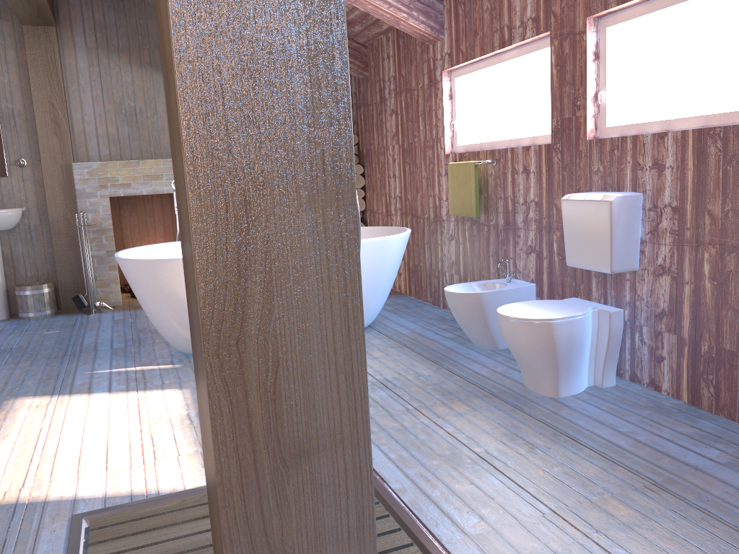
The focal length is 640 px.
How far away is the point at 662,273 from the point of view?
2.83 m

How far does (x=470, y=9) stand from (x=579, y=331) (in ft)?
7.63

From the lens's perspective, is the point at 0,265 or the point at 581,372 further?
the point at 0,265

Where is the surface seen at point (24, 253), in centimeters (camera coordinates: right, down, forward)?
(-308, -21, 571)

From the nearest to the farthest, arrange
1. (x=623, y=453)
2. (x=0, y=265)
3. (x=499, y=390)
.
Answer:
(x=623, y=453), (x=499, y=390), (x=0, y=265)

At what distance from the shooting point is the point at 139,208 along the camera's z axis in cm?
711

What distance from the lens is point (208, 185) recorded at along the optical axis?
92cm

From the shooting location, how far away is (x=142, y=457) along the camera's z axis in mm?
2560

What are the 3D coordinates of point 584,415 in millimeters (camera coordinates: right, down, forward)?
(908, 588, 2708)

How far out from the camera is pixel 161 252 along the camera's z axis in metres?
4.53

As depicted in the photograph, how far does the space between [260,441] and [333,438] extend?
12 centimetres

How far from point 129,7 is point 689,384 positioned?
17.9 ft

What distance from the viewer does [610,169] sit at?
306cm

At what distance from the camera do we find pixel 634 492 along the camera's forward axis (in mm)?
2066

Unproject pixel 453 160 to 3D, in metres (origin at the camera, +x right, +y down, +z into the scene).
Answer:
(0.60, -0.83, 4.53)

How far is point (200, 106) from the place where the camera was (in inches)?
35.6

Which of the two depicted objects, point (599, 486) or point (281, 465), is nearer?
point (281, 465)

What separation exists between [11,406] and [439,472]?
89.9 inches

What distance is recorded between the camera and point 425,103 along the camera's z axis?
4.85 m

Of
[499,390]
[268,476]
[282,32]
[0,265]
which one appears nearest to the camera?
[282,32]

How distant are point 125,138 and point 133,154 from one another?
6.1 inches

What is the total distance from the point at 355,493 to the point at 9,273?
5.62m
